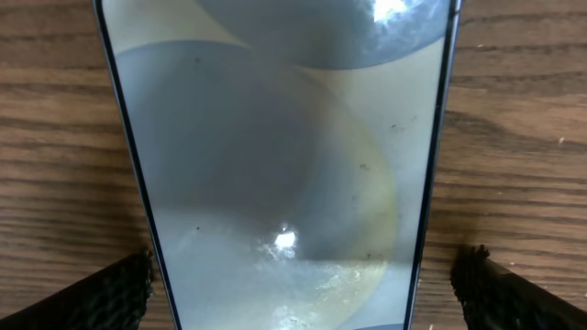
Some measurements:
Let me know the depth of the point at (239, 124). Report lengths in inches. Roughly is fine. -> The camera is 3 inches from the point at (239, 124).
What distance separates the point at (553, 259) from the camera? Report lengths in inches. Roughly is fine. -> Around 4 inches.
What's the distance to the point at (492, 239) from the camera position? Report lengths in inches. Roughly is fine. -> Depth: 4 inches.
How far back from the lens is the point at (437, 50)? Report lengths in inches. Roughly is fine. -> It's about 3 inches away.
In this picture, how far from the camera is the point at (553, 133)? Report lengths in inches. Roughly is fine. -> Somewhere near 3 inches.
